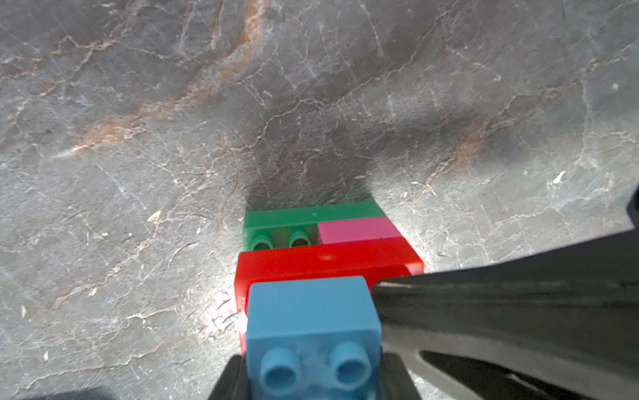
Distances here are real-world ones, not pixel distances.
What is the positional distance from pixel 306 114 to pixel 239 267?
0.071 metres

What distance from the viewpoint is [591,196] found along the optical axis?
0.191 meters

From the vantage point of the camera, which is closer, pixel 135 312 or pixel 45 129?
pixel 45 129

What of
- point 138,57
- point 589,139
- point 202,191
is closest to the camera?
point 138,57

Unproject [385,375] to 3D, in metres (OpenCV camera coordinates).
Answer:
(0.016, 0.039, 0.086)

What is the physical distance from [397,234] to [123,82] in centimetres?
12.6

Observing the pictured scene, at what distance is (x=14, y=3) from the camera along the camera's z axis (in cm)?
12.6

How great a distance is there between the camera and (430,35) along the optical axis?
15.3cm

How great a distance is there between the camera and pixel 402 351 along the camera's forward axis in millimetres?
108

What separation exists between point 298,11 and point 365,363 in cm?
12.5

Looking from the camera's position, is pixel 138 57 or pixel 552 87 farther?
pixel 552 87

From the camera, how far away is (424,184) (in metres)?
0.174

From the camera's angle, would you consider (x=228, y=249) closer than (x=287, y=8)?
No

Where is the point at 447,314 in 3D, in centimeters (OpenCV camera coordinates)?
(3.4, 2.8, 9.5)

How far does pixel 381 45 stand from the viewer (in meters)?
0.151

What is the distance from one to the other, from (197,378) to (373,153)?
0.145 meters

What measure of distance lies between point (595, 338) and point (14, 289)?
0.217 meters

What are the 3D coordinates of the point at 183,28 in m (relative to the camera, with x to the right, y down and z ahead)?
(-0.055, -0.065, 0.137)

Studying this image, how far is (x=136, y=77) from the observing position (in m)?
0.140

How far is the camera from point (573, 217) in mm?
193

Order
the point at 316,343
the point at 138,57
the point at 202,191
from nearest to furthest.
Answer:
1. the point at 316,343
2. the point at 138,57
3. the point at 202,191

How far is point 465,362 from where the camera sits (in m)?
0.107

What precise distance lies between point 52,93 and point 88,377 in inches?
5.26
